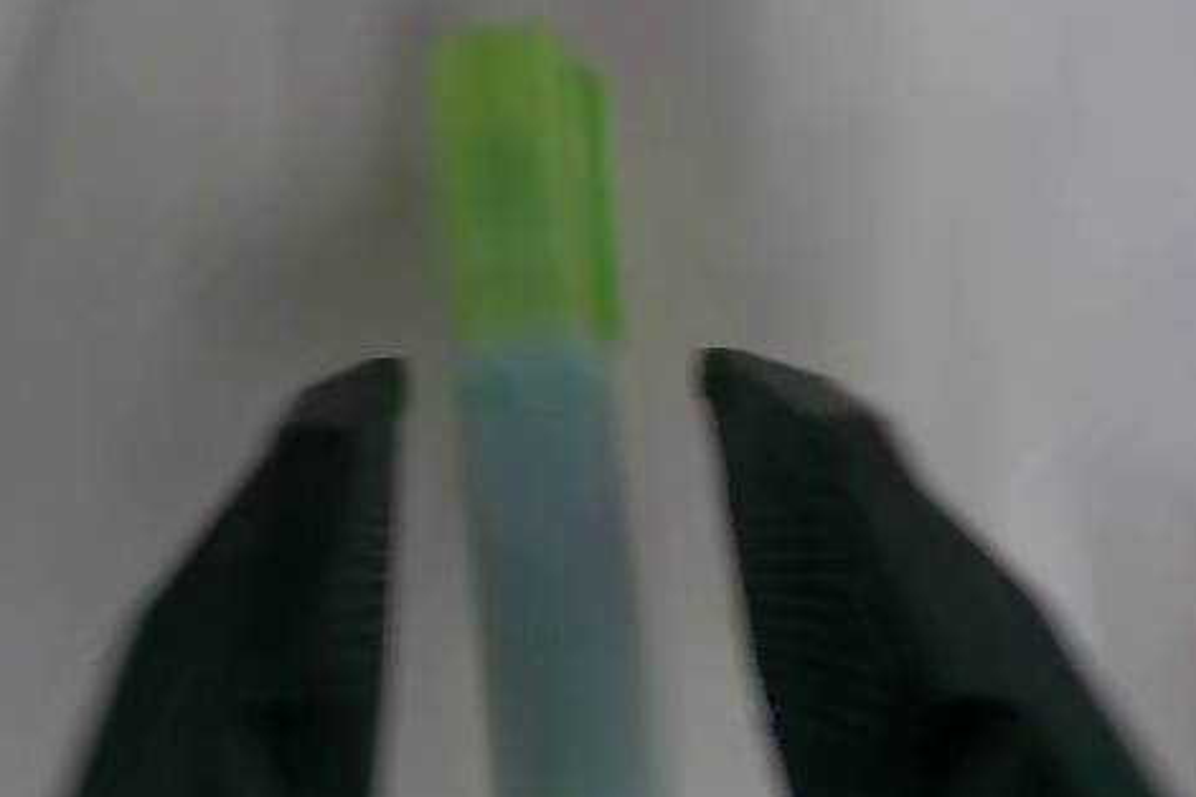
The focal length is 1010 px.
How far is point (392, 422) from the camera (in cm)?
8.4
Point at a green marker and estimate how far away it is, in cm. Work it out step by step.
Location: (531, 201)
Edge pixels: (468, 476), (614, 464)
Apparent size = √((614 − 468)² + (476 − 464)²) = 146 px
Actual size ≈ 1.5 cm
Depth = focal length × actual size / apparent size = 1010 × 1.5 / 146 = 10.4 cm
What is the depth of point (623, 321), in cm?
12.1
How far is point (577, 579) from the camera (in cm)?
9.7
